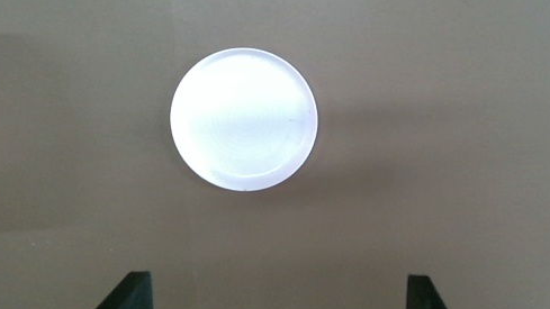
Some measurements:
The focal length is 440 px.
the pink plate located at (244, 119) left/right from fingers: 73 millimeters left
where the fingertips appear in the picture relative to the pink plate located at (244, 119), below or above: below
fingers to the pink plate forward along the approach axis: 410 millimeters
